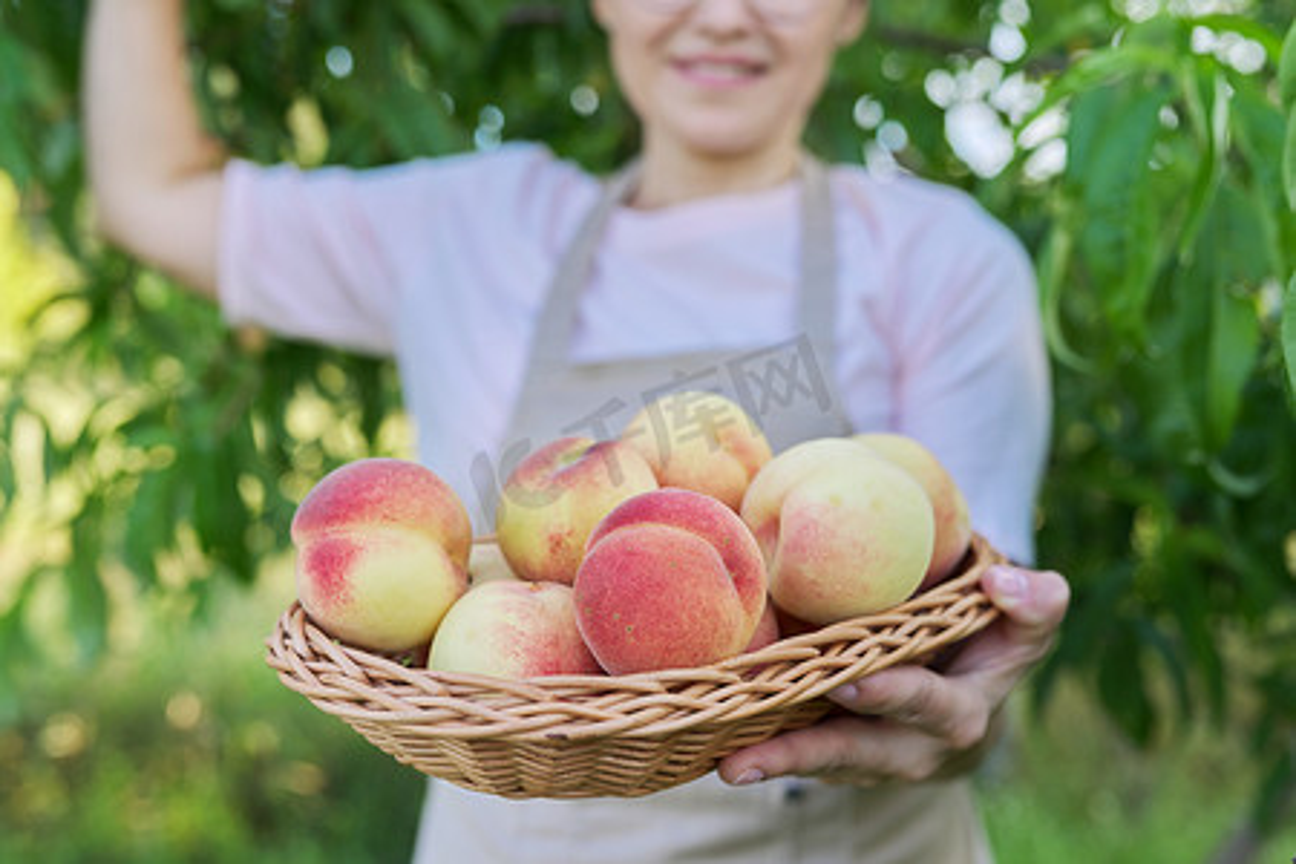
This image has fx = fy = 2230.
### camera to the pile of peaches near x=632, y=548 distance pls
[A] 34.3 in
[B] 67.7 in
[A]

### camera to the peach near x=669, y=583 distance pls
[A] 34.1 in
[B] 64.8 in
[A]

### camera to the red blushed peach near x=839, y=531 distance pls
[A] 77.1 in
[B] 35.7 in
[B]

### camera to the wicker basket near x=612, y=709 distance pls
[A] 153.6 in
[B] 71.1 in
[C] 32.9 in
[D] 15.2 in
[C]

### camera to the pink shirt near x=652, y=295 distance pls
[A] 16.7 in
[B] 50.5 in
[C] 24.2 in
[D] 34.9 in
[B]

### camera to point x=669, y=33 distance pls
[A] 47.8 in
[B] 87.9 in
[A]

